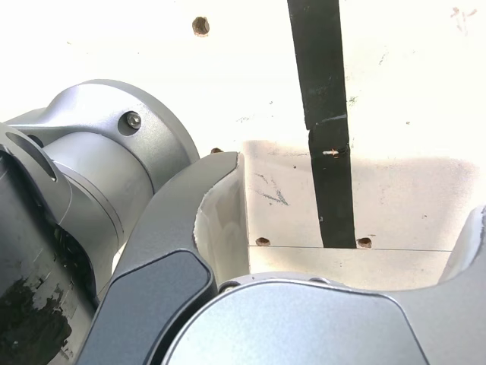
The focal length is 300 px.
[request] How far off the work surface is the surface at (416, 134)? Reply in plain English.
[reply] Its height is 0.0 centimeters.
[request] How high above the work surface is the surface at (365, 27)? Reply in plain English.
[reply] It's 0.0 centimeters up.
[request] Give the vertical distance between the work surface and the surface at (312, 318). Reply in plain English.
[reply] Its height is 11.0 centimeters.
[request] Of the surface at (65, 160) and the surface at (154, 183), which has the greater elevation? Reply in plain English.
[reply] It's the surface at (65, 160).
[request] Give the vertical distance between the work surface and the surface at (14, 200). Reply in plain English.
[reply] Its height is 9.1 centimeters.
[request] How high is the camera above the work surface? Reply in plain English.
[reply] The camera is at 14.3 centimeters.
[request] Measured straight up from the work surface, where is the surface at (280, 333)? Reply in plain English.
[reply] It's 11.4 centimeters up.
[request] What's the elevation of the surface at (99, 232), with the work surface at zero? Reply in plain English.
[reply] Its height is 6.8 centimeters.
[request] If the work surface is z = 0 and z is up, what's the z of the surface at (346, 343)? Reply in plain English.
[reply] Its height is 11.3 centimeters.
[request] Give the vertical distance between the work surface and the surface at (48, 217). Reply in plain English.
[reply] Its height is 8.3 centimeters.
